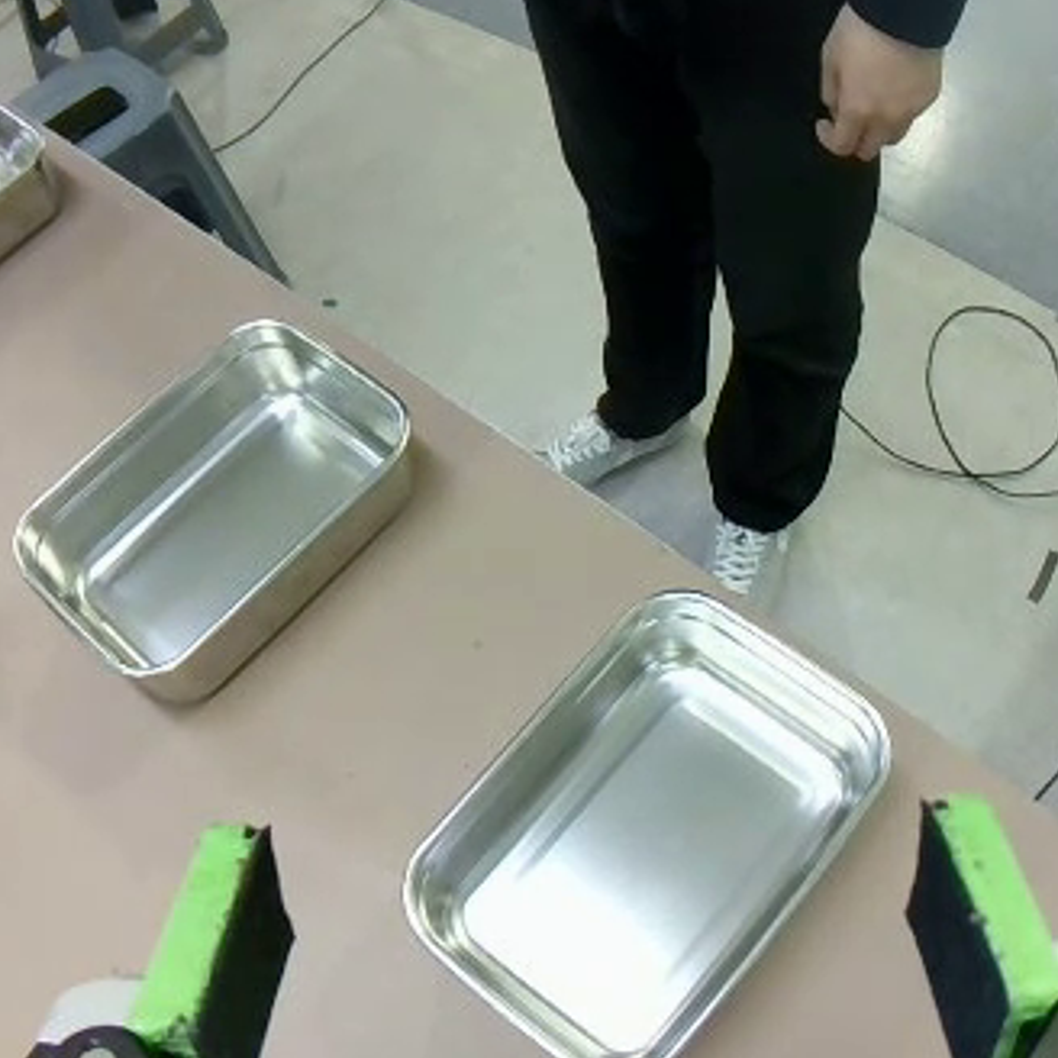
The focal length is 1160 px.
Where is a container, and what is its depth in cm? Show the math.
Pixel: (617, 869)
Edge pixels: (529, 725), (774, 935)
Apparent size = sqrt((774 - 529)**2 + (935 - 725)**2) = 323 px
Actual size ~ 13.1 cm
Distance from the camera = focal length * actual size / apparent size = 1160 * 13.1 / 323 = 47.0 cm
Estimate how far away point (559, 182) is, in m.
2.000
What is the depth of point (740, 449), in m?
1.367
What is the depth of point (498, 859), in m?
0.477
